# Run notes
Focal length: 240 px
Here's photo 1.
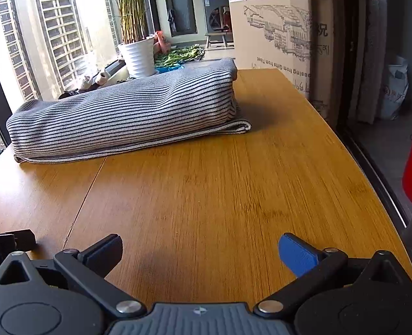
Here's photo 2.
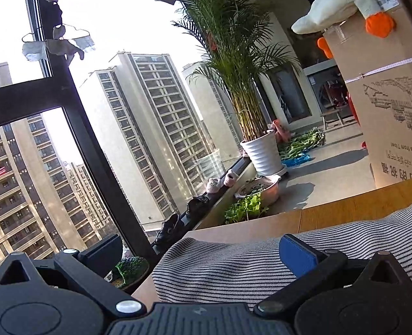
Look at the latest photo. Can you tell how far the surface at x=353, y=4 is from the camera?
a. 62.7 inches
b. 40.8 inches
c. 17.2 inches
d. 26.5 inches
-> c.
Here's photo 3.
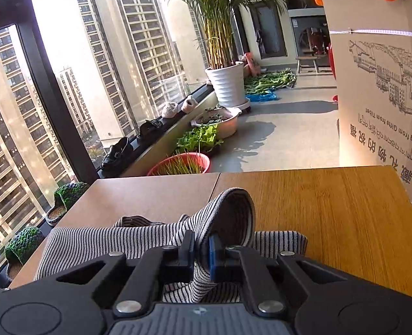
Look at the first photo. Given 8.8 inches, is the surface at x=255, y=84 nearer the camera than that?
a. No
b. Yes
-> a.
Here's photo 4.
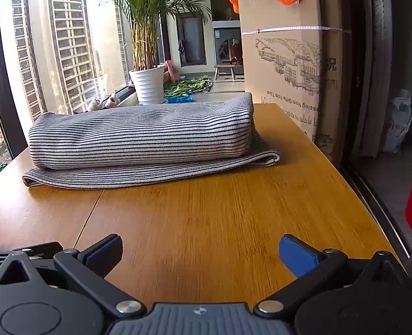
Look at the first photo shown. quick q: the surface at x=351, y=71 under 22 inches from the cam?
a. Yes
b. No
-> b.
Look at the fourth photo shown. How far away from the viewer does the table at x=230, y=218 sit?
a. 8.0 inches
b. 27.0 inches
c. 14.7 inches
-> a.
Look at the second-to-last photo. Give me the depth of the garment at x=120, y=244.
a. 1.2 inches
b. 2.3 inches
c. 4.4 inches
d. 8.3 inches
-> d.
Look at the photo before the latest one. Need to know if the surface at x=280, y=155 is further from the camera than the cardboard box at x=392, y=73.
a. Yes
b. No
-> a.
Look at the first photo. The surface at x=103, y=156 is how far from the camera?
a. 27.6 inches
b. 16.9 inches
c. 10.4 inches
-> c.
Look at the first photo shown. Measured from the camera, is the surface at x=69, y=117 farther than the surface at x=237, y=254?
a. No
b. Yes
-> b.
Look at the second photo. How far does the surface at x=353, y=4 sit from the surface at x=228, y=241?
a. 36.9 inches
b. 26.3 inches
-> b.
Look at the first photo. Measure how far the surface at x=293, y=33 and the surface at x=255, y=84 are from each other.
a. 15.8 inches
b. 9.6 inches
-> a.
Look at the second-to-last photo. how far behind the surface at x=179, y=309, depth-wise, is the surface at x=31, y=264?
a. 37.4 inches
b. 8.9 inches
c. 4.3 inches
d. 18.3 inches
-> b.
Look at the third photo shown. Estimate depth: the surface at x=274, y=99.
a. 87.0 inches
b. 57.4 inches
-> a.
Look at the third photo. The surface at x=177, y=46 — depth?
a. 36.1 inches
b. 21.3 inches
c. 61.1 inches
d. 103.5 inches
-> d.
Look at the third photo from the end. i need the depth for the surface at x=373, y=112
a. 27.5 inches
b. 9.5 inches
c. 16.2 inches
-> a.
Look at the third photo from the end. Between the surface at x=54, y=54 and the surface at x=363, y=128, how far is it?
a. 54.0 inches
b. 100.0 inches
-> a.
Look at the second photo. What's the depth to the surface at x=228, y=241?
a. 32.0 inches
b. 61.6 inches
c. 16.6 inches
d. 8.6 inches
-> c.
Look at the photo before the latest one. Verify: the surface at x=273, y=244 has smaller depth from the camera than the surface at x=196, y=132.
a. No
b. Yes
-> b.
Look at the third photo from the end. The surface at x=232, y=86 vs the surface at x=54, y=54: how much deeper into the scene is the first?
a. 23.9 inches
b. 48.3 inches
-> b.
